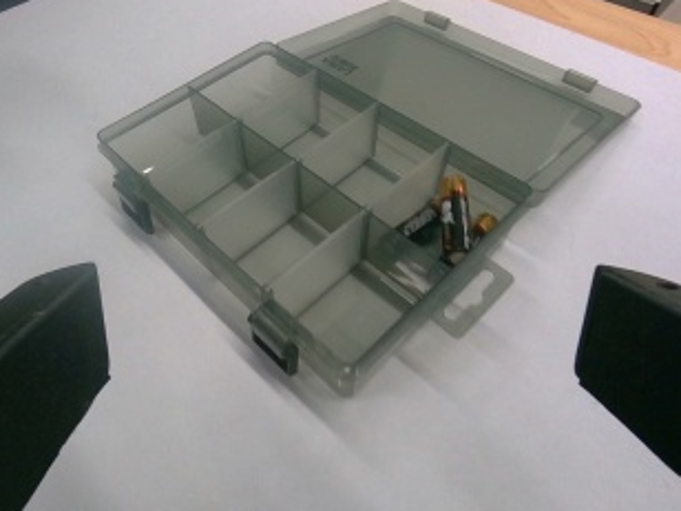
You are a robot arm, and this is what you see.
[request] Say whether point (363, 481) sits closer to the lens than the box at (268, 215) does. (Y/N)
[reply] Y
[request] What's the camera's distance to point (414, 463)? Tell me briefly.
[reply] Point (414, 463) has a depth from the camera of 20.4 centimetres.
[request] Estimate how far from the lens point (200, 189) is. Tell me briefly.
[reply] Point (200, 189) has a depth from the camera of 27.4 centimetres.
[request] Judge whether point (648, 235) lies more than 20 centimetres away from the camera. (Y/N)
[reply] Y
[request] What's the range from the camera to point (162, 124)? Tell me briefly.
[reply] The depth of point (162, 124) is 27.9 centimetres.
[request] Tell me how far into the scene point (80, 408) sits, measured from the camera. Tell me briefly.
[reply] Relative to the camera, point (80, 408) sits at a depth of 7.7 centimetres.
